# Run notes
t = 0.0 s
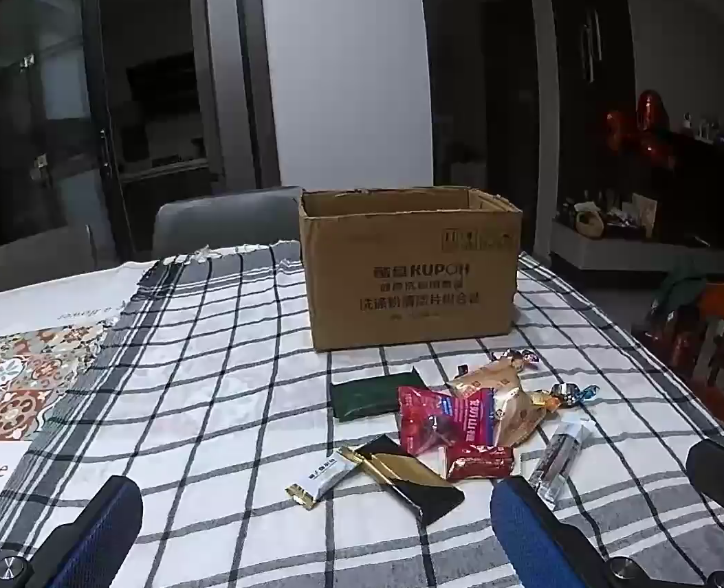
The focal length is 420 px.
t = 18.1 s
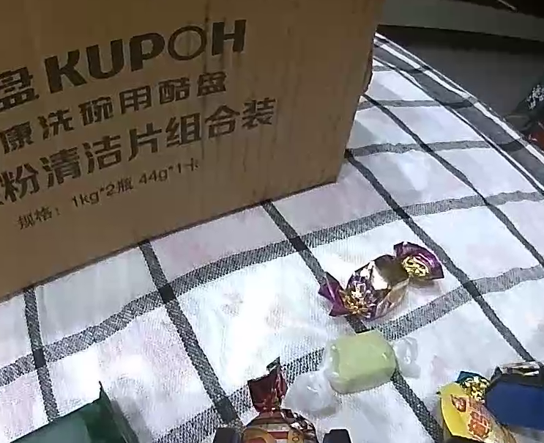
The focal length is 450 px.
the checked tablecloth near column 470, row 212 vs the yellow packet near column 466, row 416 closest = yellow packet
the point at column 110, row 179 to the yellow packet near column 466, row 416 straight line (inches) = 5.8
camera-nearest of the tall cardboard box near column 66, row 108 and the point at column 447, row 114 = tall cardboard box near column 66, row 108
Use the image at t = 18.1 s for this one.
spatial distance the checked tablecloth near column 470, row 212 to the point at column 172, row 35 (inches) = 7.0
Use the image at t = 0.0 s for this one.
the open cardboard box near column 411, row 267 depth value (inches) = 17.0
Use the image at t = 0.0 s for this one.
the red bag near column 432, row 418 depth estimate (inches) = 12.3
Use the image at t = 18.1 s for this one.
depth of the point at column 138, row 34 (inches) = 4.9
